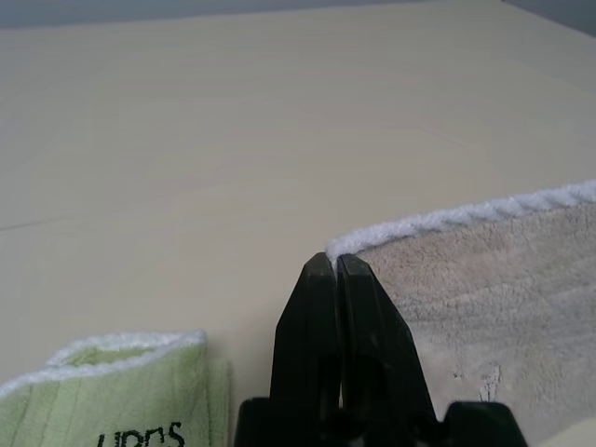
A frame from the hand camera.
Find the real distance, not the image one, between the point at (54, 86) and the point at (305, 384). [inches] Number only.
24.6
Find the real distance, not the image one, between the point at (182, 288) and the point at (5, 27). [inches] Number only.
28.4
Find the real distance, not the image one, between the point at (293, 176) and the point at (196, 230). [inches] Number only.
4.8
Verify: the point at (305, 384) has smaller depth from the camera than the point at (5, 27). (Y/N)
Y.
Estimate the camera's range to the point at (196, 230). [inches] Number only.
13.5
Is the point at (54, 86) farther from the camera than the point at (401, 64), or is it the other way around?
point at (401, 64)
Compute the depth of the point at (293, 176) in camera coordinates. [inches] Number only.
15.8
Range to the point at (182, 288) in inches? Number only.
11.7
